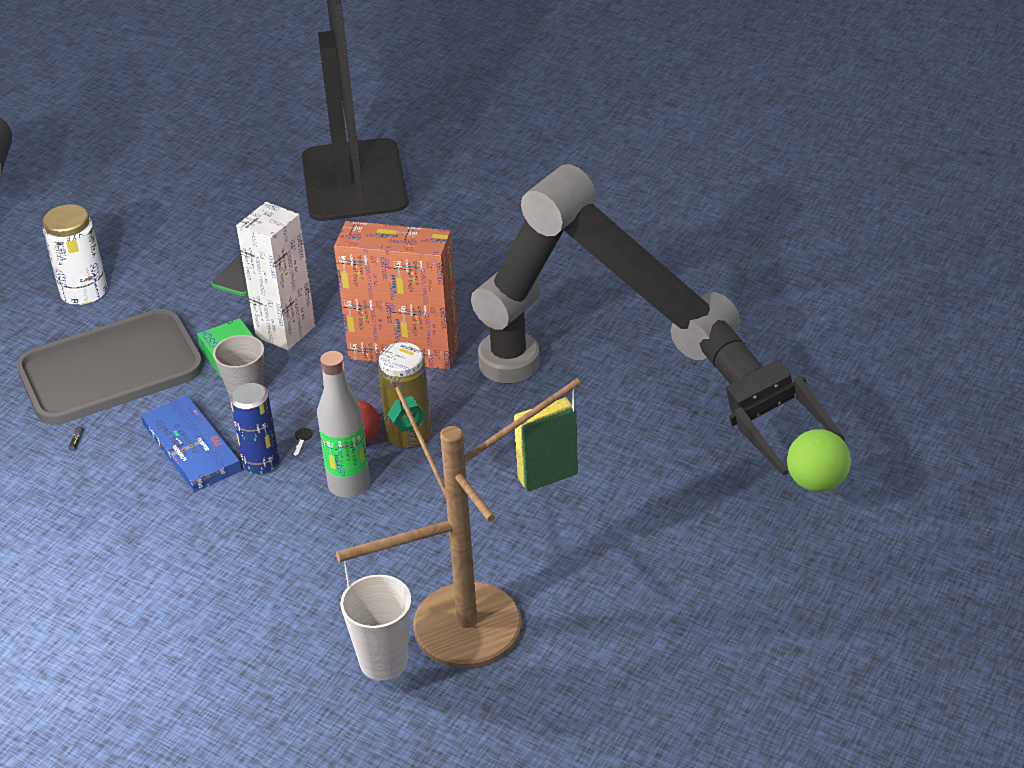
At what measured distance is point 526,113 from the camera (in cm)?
319.1

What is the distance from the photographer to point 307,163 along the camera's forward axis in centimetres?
307.8

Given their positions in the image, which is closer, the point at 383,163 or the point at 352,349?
the point at 352,349

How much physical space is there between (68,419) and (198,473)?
258 mm

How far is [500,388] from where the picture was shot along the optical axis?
2.62 meters

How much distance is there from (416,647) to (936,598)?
0.68 meters

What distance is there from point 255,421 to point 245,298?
1.405 ft

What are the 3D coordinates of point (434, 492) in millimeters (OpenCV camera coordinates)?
(-109, 152, 2465)

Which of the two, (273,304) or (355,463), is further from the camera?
(273,304)

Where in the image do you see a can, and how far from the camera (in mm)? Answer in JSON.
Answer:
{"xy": [254, 428], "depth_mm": 2443}

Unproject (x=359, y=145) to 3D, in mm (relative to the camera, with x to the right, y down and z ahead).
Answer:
(-270, -423, 3115)

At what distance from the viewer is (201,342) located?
2.70 metres

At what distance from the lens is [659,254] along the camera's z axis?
2.86 meters

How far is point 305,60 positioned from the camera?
11.025ft

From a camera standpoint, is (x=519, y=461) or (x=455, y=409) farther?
(x=455, y=409)

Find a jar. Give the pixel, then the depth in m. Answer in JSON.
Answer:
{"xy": [74, 254], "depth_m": 2.744}

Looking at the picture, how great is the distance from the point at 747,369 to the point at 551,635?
47.6cm

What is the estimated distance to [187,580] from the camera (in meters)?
2.36

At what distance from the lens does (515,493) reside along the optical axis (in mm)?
2457
